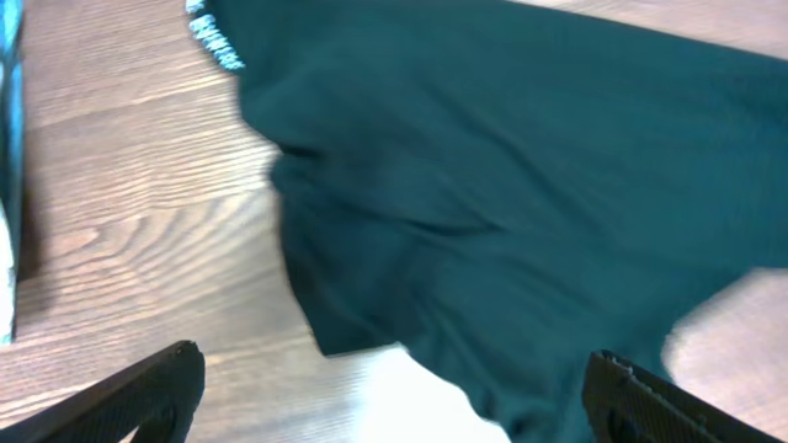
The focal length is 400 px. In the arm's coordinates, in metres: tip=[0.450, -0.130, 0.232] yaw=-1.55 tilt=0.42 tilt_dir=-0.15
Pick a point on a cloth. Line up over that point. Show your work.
Cloth: pixel (530, 176)
Spot straight below the gripper: (372, 251)
Gap right in the picture ≈ 0.132 m
Gap up in the picture ≈ 0.063 m
Picture right, in the arm's axes = (cos(yaw), sin(yaw)) = (cos(-1.55), sin(-1.55)) = (0.021, -1.000)
Picture up, in the arm's axes = (-sin(yaw), cos(yaw)) = (1.000, 0.021)
Move = gap right × picture right + gap up × picture up = 0.132 × (0.021, -1.000) + 0.063 × (1.000, 0.021) = (0.066, -0.131) m
Goal = tip + move = (0.450, -0.130) + (0.066, -0.131) = (0.516, -0.261) m
Length of the move = √(0.066² + (-0.131)²) = 0.147 m
Lined up already (within 0.02 m)? 0.147 ≥ 0.02, so no
